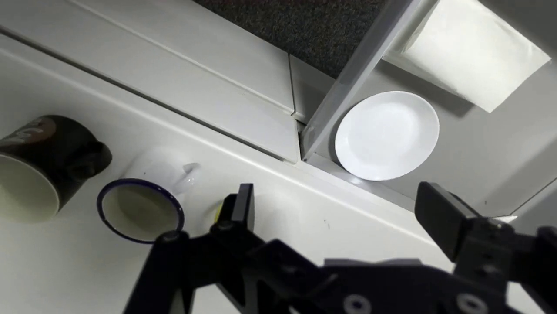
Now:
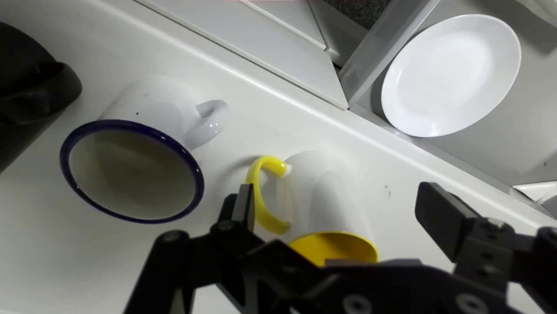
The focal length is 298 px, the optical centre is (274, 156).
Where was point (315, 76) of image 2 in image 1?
[274, 139]
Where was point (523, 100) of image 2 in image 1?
[452, 151]
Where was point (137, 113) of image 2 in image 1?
[144, 173]
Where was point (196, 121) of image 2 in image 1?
[181, 175]
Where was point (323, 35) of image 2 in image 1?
[294, 99]
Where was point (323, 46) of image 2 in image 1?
[291, 111]
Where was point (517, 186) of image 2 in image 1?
hidden
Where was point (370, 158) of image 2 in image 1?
[309, 199]
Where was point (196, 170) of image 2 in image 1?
[179, 208]
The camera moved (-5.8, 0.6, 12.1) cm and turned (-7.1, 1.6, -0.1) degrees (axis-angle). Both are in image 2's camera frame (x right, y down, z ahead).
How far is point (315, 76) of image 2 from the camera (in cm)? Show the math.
Match in image 1: (274, 139)
Lens distortion: small
Corrected for the turn = (274, 139) rotated by (7.1, -1.6, 0.1) degrees = (266, 101)
Shift in x = 266 - 315 = -49 px
Pixels from centre = 266 - 274 = -8 px
Depth = (focal length × move right - pixels from centre × move ahead) / shift = (298 × (-5.8) - (-8) × 12.1) / (-49) = (-1728.4 - (-96.8)) / (-49) = -1631.6 / (-49) = 33.3 cm
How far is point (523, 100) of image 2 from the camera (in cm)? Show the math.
Match in image 1: (452, 151)
Lens distortion: small
Corrected for the turn = (452, 151) rotated by (7.1, -1.6, 0.1) degrees = (443, 114)
Shift in x = 443 - 523 = -80 px
Pixels from centre = 443 - 274 = 169 px
Depth = (focal length × move right - pixels from centre × move ahead) / shift = (298 × (-5.8) - 169 × 12.1) / (-80) = (-1728.4 - 2044.9) / (-80) = -3773.3 / (-80) = 47.2 cm
